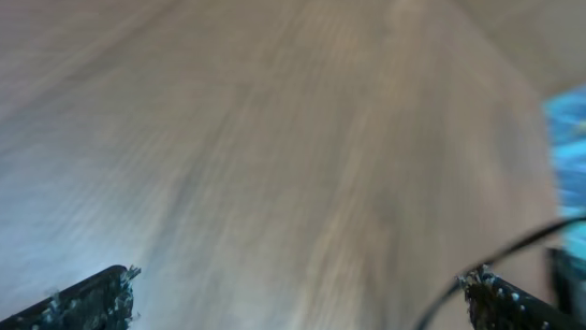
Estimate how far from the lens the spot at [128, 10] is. approx. 0.273 metres
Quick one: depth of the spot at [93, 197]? approx. 0.214 metres
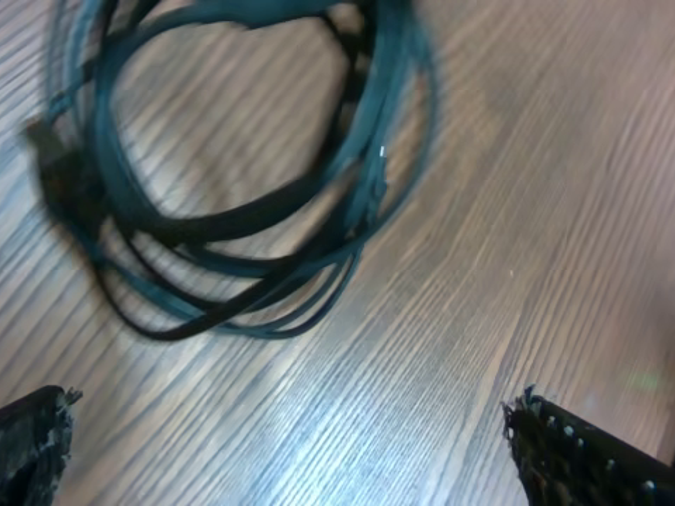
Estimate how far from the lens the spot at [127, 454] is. approx. 0.202 metres
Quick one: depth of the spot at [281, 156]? approx. 0.250 metres
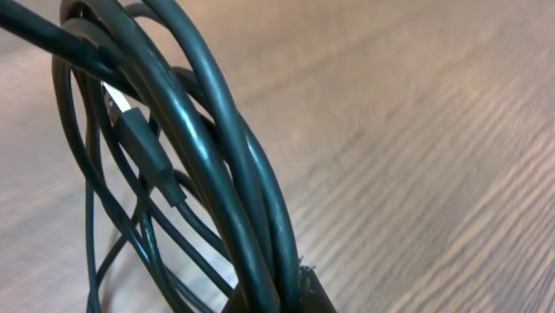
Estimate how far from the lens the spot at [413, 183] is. approx. 0.318 metres
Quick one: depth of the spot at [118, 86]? approx. 0.085 metres
